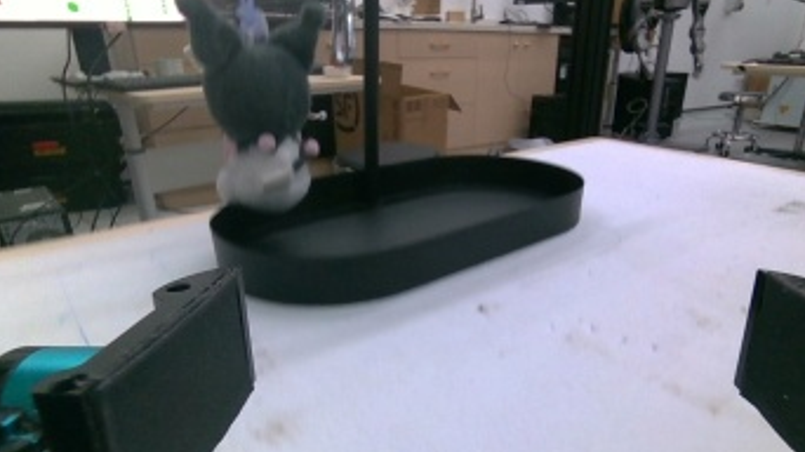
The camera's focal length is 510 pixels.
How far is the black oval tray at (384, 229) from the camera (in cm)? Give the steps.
Physical size ≈ 25.2 cm
Edges: (219, 261), (580, 197)
Apparent size = √((580 − 219)² + (261 − 197)²) = 367 px
Depth = focal length × physical size ÷ apparent size = 510 × 25.2 ÷ 367 = 35.0 cm
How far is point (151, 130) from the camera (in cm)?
230.0
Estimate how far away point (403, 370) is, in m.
0.225
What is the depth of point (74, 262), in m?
0.327
